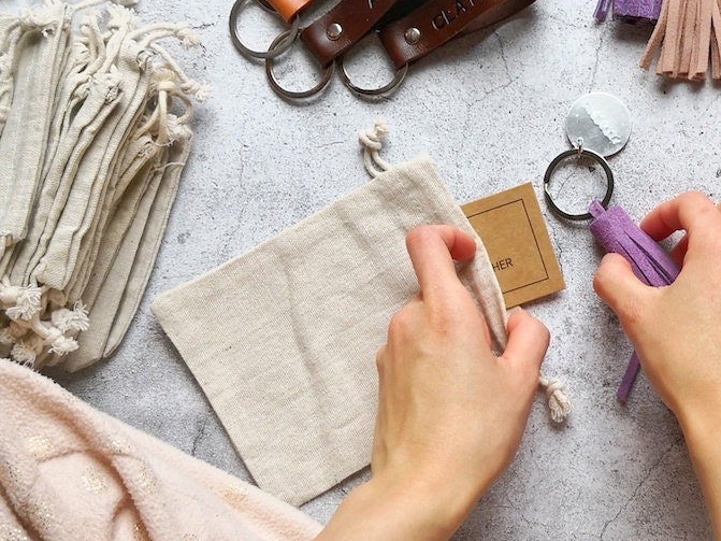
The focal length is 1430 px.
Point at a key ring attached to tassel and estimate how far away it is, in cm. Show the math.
Location: (608, 224)
Edges: (585, 97), (625, 400)
Apparent size = √((625 − 585)² + (400 − 97)²) = 306 px
True size ≈ 13.7 cm
Depth = focal length × true size ÷ apparent size = 1430 × 13.7 ÷ 306 = 64.0 cm
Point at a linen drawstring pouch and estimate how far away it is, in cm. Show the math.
Location: (316, 327)
Edges: (232, 440), (438, 175)
Apparent size = √((438 − 232)² + (440 − 175)²) = 336 px
True size ≈ 14.6 cm
Depth = focal length × true size ÷ apparent size = 1430 × 14.6 ÷ 336 = 62.1 cm
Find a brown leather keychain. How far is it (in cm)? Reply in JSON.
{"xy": [457, 15], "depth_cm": 63.3}
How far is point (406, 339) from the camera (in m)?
0.557
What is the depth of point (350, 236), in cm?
62.5
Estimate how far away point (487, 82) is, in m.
0.647
